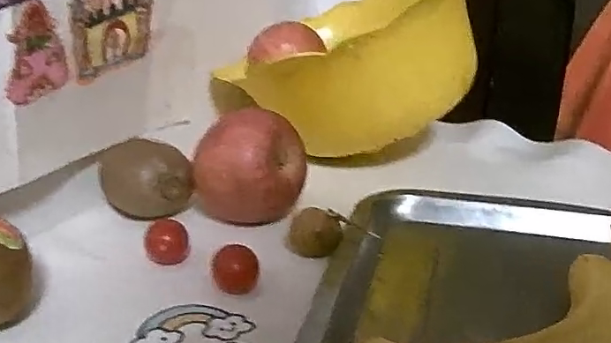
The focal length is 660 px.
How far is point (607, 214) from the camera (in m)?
0.412
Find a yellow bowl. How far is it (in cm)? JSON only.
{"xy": [374, 82], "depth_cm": 44.3}
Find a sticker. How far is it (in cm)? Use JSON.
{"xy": [4, 234], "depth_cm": 27.0}
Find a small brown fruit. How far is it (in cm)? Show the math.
Position in the image: (314, 232)
Opposite edges: (288, 228), (342, 238)
Size in pixels = sqrt((342 - 288)^2 + (238 - 228)^2) = 55 px
Real size: about 3.1 cm
Depth = focal length * real size / size in pixels = 660 * 3.1 / 55 = 37.2 cm
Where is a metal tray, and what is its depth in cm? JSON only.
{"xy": [489, 219], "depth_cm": 41.9}
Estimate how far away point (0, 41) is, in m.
0.310
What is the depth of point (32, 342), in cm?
26.8
